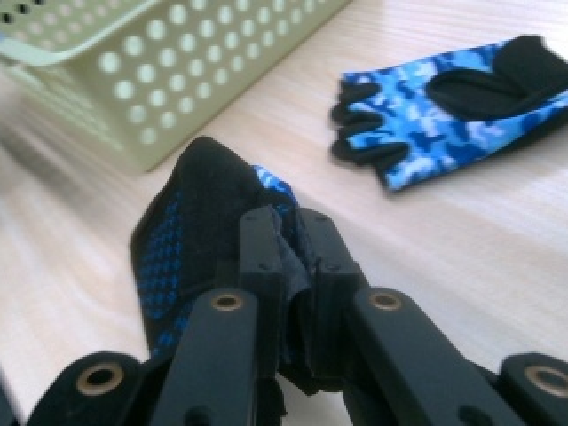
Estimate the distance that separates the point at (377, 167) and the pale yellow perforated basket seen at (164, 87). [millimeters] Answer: 120
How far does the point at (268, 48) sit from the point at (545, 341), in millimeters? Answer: 215
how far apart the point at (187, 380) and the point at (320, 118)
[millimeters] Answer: 199
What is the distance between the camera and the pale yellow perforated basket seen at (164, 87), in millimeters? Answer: 204
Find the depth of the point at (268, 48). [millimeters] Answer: 255
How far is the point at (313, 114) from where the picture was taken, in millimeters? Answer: 233
